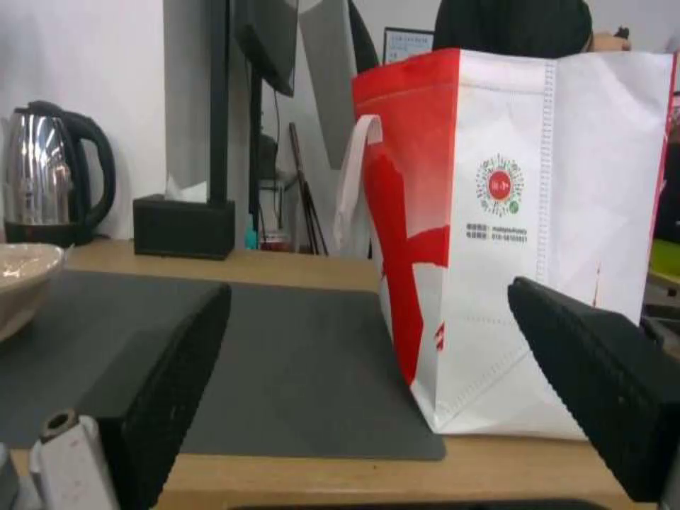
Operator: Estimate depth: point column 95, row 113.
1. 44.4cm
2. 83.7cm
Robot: 2
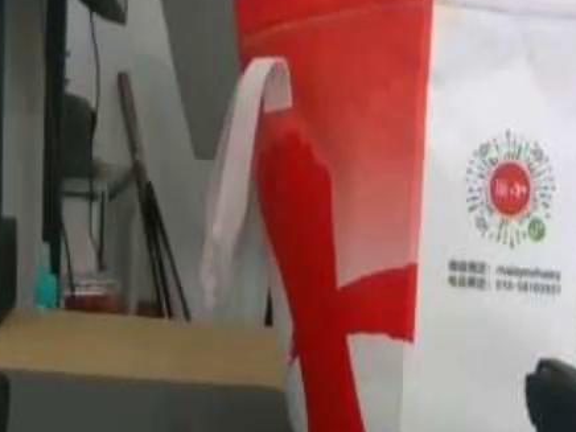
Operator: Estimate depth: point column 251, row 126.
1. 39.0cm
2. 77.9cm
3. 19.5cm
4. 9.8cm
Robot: 1
